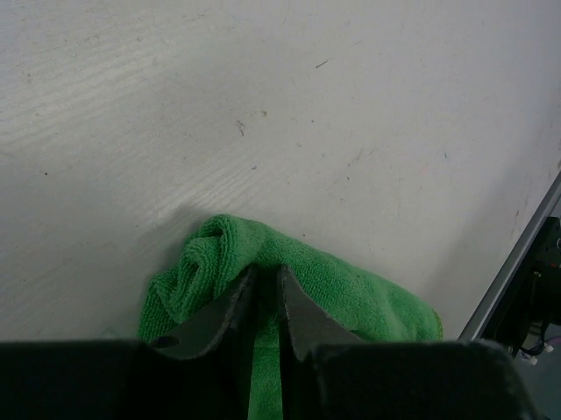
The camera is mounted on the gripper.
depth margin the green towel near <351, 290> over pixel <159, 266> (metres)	0.024
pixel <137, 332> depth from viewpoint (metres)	0.140
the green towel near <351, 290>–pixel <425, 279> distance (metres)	0.132
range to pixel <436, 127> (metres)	0.259
